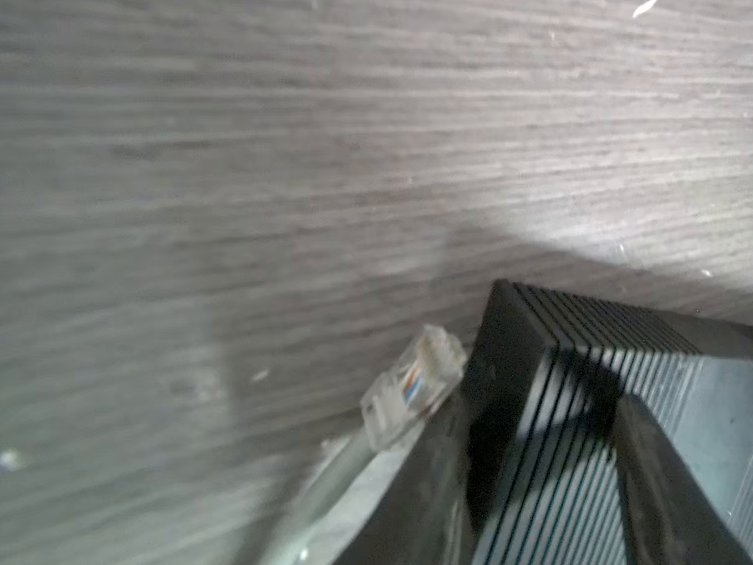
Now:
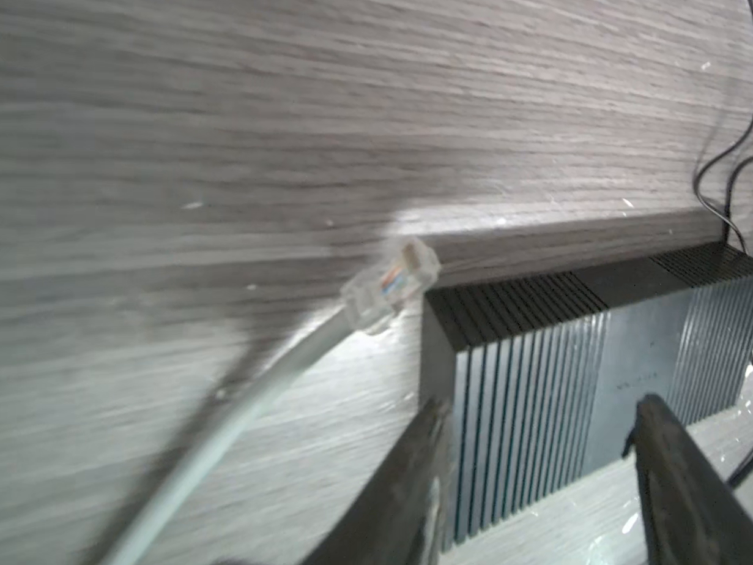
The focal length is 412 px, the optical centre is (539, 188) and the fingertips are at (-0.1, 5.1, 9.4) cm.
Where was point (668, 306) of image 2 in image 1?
out of view
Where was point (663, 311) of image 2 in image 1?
[752, 383]
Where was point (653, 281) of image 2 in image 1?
[739, 346]
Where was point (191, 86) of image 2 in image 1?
[246, 260]
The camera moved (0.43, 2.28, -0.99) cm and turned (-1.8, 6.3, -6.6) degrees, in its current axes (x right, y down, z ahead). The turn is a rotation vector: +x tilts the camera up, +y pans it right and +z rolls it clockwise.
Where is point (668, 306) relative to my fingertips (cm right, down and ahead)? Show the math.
Match in image 1: out of view, so can't triangulate
Depth ≈ 14.3 cm
Right of the camera ≈ 4.5 cm
Down from the camera ≈ 3.8 cm
Offset = (right, down, depth) − fingertips = (4.5, 3.8, 14.3) − (-0.1, 5.1, 9.4) = (4.6, -1.3, 4.9) cm
Would the fingertips close on that exact spot? no
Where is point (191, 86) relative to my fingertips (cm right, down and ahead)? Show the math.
Match in image 1: (246, 260)
Lens distortion: small, but non-square pixels can throw off triangulation
Depth ≈ 8.3 cm
Right of the camera ≈ -7.1 cm
Down from the camera ≈ -1.9 cm
Offset = (right, down, depth) − fingertips = (-7.1, -1.9, 8.3) − (-0.1, 5.1, 9.4) = (-7.0, -7.0, -1.1) cm
Would the fingertips close on that exact spot? no
